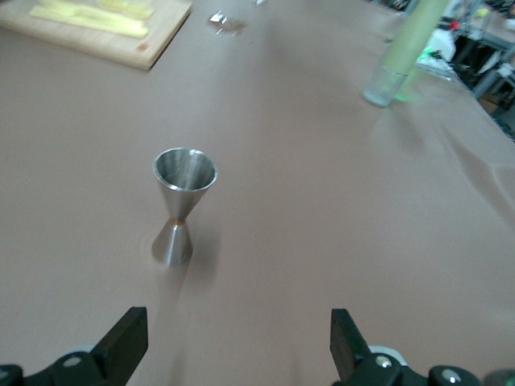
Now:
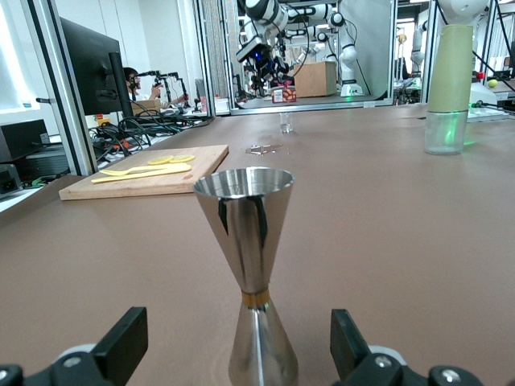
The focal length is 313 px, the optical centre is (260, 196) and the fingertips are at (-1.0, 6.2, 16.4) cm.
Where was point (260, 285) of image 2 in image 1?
[181, 218]
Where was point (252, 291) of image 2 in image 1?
[177, 218]
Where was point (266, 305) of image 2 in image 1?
[182, 226]
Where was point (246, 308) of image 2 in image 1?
[170, 225]
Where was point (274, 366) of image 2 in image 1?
[179, 254]
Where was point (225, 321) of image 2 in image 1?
[154, 214]
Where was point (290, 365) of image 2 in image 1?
[187, 253]
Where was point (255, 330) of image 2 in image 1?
[172, 237]
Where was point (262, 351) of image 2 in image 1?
[173, 247]
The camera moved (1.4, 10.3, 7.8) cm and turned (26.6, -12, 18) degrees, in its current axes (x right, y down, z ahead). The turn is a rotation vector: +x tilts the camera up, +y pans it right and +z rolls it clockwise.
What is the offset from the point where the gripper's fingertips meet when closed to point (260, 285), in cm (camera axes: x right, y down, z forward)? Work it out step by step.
Same point in image 1: (181, 218)
Lens distortion: small
Without the rotation = (181, 218) rotated by (-26.6, 12, -18) degrees = (278, 394)
Parallax in y = 394 − 285 = 109 px
Pixels from centre = 394 − 196 = 198 px
Depth = (focal length × move down − pixels from centre × move ahead) / parallax = (313 × 10.3 − 198 × 7.8) / 109 = (3223.9 − 1544.4) / 109 = 1679.5 / 109 = 15.4 cm
Right of the camera = (x − centre x) × depth / focal length = (260 − 260) × 15.4 / 313 = 0.0 cm
Down from the camera = (y − centre y) × depth / focal length = (285 − 196) × 15.4 / 313 = 4.4 cm
Offset = (right, down, depth) − fingertips = (0.0, 4.4, 15.4) − (-1.0, 6.2, 16.4) = (1.0, -1.8, -1.0) cm
Is that point where the fingertips would close? no
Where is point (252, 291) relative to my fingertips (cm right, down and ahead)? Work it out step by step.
Same point in image 1: (177, 218)
Lens distortion: small
Without the rotation = (177, 218) rotated by (-26.6, 12, -18) degrees = (274, 395)
Parallax in y = 395 − 291 = 104 px
Pixels from centre = 395 − 196 = 199 px
Depth = (focal length × move down − pixels from centre × move ahead) / parallax = (313 × 10.3 − 199 × 7.8) / 104 = (3223.9 − 1552.2) / 104 = 1671.7 / 104 = 16.1 cm
Right of the camera = (x − centre x) × depth / focal length = (252 − 260) × 16.1 / 313 = -0.4 cm
Down from the camera = (y − centre y) × depth / focal length = (291 − 196) × 16.1 / 313 = 4.9 cm
Offset = (right, down, depth) − fingertips = (-0.4, 4.9, 16.1) − (-1.0, 6.2, 16.4) = (0.6, -1.3, -0.3) cm
Is that point where the fingertips would close? maybe
